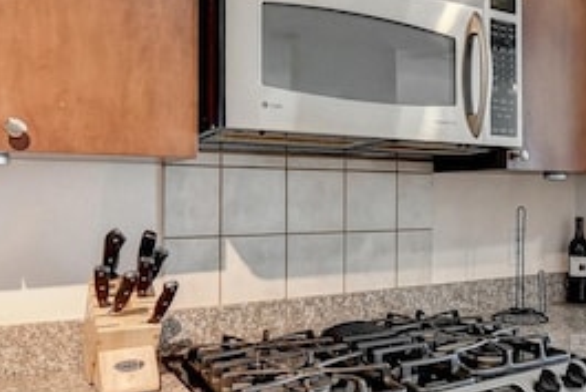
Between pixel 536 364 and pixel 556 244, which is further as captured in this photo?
pixel 556 244

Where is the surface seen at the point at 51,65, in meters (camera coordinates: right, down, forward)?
(-0.40, -0.22, 1.17)

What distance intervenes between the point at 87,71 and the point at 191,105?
0.61 ft

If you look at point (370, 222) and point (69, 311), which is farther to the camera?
point (370, 222)

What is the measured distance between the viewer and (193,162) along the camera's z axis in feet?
5.33

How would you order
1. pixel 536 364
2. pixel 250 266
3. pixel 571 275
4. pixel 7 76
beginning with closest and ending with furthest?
pixel 7 76 → pixel 536 364 → pixel 250 266 → pixel 571 275

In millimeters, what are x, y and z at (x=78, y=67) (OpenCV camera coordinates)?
(-360, -224, 1188)

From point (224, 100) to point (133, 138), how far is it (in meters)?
0.17

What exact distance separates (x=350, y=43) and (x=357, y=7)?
0.25 feet

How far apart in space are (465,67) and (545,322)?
839 millimetres

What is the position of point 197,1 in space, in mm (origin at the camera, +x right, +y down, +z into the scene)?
(-175, -378, 1286)

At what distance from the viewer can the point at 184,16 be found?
1266 mm

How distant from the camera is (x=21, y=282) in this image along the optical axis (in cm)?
148

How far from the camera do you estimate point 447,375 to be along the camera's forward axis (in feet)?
4.25

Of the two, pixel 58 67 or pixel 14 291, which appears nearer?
pixel 58 67

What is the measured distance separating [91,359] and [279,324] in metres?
0.50

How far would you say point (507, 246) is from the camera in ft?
6.89

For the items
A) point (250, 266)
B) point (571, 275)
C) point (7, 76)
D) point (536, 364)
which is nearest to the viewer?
point (7, 76)

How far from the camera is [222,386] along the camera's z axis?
1.24 metres

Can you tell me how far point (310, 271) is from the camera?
1.78 metres

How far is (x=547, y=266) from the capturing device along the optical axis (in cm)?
218

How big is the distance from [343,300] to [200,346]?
16.7 inches

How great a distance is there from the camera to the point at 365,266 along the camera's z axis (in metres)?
1.86
